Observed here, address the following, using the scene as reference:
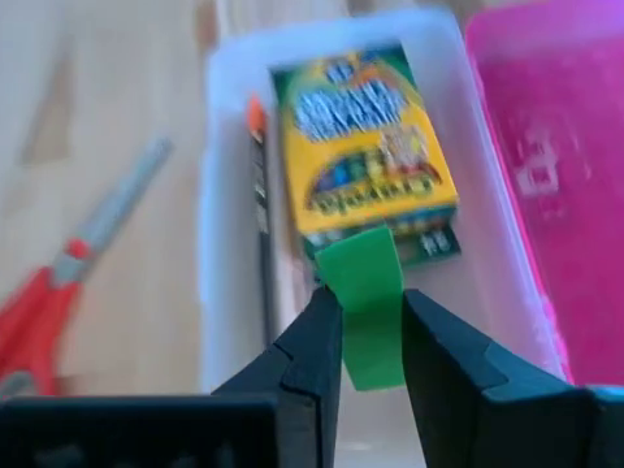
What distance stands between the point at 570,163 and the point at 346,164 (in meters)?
0.116

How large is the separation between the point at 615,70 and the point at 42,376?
0.331 m

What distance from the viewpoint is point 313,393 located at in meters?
0.059

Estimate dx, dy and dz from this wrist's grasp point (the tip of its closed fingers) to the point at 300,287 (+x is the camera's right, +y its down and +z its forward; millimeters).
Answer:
(-21, 7, 96)

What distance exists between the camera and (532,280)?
164 millimetres

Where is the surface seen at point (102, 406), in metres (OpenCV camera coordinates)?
(-0.018, 0.014, 0.036)

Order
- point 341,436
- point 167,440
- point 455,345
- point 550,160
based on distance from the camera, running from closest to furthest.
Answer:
point 167,440 → point 455,345 → point 341,436 → point 550,160

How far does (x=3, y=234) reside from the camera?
0.793ft

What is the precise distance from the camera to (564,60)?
0.755 ft

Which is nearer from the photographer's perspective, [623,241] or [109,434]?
[109,434]

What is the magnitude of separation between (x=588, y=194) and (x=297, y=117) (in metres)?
0.148

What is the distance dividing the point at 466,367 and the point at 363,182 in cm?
13.0

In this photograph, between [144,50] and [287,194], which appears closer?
[287,194]

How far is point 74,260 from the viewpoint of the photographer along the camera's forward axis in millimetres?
226

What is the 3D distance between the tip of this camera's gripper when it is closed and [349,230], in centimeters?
8.0

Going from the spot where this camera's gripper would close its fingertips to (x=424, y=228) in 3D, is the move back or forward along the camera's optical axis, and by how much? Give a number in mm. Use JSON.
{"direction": "forward", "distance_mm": 86}

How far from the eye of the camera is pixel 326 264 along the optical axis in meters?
0.103

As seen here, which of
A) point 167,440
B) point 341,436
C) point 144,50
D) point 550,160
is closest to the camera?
point 167,440

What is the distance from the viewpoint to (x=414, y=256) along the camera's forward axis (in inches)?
7.84

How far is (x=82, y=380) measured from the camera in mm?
202

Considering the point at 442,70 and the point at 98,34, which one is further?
the point at 98,34

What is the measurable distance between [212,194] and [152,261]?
2.14 inches

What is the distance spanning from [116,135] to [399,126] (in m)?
0.170

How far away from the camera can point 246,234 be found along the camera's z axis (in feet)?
0.718

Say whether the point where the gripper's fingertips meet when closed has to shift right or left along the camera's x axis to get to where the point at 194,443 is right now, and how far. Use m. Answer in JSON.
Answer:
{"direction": "left", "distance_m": 0.026}

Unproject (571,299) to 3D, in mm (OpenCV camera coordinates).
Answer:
(117, 30, 185)

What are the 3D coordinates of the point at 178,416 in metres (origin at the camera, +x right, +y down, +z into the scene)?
(-0.011, 0.015, 0.036)
